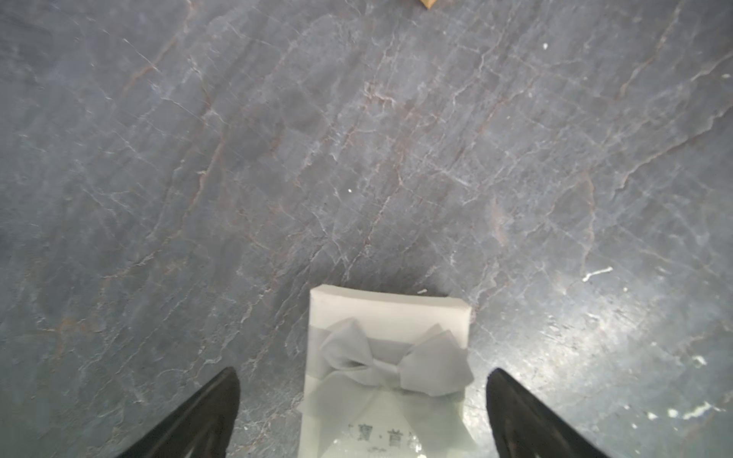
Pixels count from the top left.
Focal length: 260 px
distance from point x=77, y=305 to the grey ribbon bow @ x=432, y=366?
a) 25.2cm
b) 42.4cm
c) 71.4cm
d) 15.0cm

a

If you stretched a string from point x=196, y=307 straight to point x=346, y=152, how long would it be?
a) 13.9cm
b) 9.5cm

a

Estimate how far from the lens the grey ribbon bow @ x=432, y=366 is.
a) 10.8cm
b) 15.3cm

a

